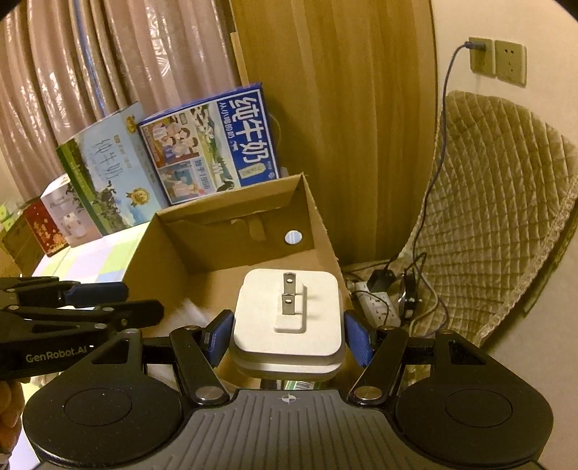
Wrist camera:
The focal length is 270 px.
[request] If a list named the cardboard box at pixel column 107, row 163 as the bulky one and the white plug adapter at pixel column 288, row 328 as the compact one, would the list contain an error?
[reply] no
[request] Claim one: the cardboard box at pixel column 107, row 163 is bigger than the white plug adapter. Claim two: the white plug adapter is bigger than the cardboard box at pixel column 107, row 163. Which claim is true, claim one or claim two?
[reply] claim one
